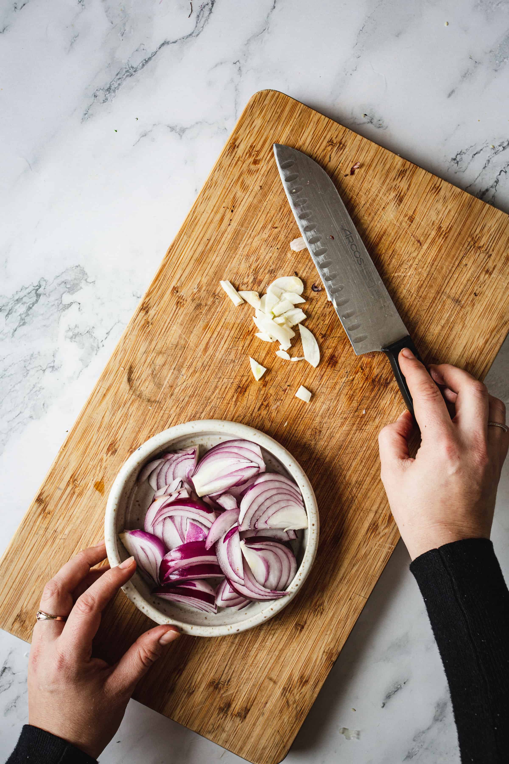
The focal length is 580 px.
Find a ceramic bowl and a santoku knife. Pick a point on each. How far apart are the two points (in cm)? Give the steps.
Ceramic bowl: at (141, 496), depth: about 44.7 cm
Santoku knife: at (343, 260), depth: about 45.5 cm
Gap across the image: about 24.1 cm
Depth gap = 45.5 - 44.7 = 0.8 cm
Distance = sqrt(gap across the image^2 + depth gap^2) = sqrt(24.1^2 + 0.8^2) = 24.1 cm
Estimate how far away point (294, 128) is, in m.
0.466
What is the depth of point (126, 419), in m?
0.465
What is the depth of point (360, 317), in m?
0.455
